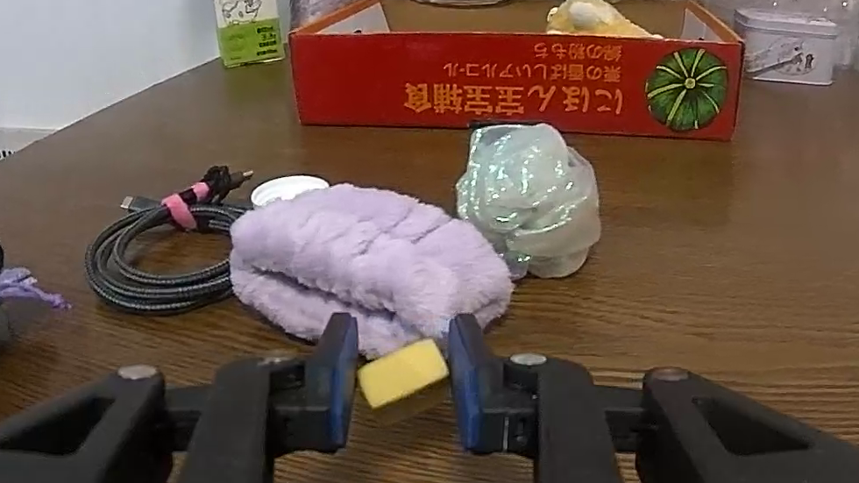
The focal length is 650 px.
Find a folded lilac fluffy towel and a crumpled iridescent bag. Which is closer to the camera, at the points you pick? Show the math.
Folded lilac fluffy towel: pixel (365, 259), depth ≈ 22.0 cm
Crumpled iridescent bag: pixel (528, 202), depth ≈ 25.7 cm
Compare the depths: 22.0 < 25.7
Closer: folded lilac fluffy towel
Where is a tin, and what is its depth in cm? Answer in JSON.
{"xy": [791, 44], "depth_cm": 56.2}
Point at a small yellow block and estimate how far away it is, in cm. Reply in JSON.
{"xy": [401, 381], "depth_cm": 11.6}
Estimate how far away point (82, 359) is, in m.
0.239
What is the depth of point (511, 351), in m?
0.237
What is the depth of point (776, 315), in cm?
23.9
